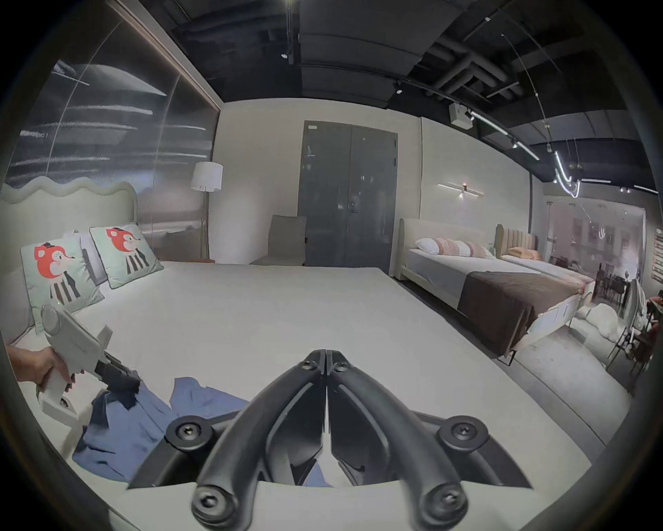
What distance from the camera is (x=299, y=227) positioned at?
1901 millimetres

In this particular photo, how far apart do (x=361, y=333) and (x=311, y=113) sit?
3.076 m

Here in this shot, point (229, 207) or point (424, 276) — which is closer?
point (424, 276)

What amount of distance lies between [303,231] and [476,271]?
1.682 m

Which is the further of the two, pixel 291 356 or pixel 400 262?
pixel 400 262

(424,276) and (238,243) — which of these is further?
(238,243)

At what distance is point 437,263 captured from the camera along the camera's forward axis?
6.439 ft

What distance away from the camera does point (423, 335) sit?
0.520 metres

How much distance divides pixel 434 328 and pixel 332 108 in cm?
316.8

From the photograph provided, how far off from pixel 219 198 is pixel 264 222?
782 mm

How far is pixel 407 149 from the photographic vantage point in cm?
261.8

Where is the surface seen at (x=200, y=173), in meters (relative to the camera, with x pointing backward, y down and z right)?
(-1.668, -1.009, -1.427)

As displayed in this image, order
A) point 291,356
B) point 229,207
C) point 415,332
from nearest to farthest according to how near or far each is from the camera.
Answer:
1. point 291,356
2. point 415,332
3. point 229,207

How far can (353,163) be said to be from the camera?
259.9 centimetres

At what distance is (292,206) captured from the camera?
2.641 metres

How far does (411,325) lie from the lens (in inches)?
22.71

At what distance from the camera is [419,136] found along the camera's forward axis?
8.476 feet

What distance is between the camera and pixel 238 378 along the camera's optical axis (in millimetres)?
321

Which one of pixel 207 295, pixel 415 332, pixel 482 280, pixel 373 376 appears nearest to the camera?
pixel 373 376

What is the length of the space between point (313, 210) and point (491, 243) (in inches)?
141.19

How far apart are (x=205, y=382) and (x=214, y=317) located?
281mm

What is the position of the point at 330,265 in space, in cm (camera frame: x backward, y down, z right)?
(-291.4, -2.1, -1.3)

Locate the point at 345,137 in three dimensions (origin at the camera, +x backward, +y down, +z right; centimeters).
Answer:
(-248.9, -190.2, 21.1)
